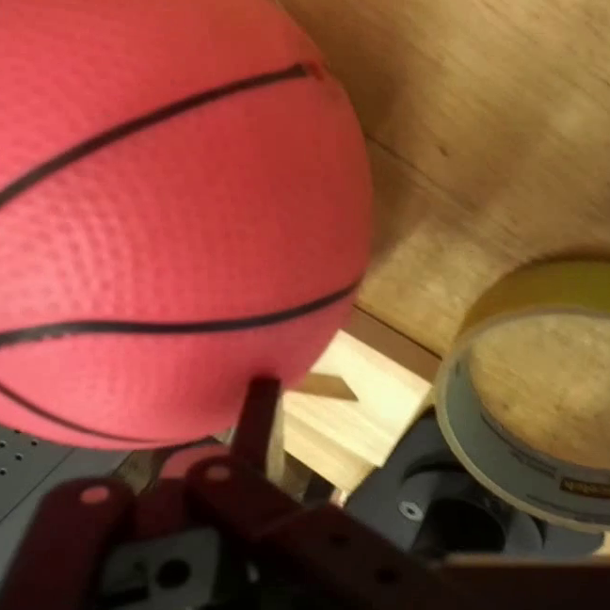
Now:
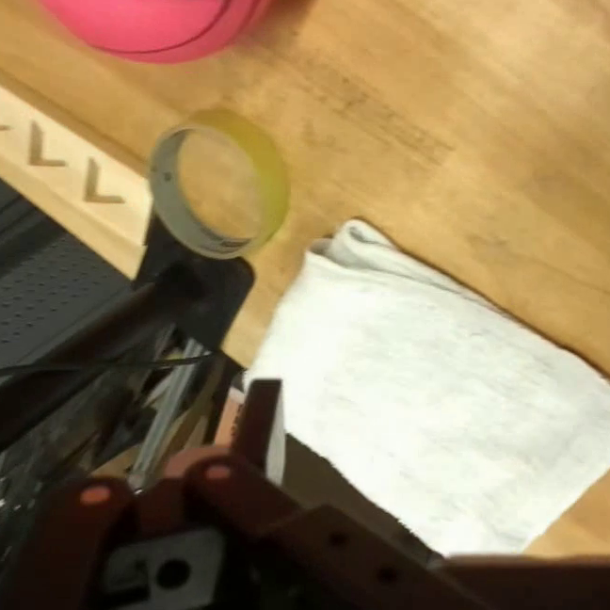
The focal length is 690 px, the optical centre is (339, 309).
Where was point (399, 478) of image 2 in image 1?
out of view
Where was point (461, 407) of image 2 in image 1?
out of view
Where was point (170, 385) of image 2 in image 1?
hidden
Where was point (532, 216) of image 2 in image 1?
out of view
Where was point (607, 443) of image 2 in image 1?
out of view
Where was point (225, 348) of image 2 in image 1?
hidden
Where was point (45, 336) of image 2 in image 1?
hidden
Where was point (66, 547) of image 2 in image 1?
on the gripper
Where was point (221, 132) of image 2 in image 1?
out of view
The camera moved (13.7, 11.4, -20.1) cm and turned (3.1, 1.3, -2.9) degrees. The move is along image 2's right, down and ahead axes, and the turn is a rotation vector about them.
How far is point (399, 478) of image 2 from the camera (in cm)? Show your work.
Same point in image 1: out of view, so can't triangulate
Estimated depth ≈ 45.9 cm
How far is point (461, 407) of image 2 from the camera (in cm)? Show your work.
Same point in image 1: out of view, so can't triangulate
Estimated depth ≈ 40.8 cm
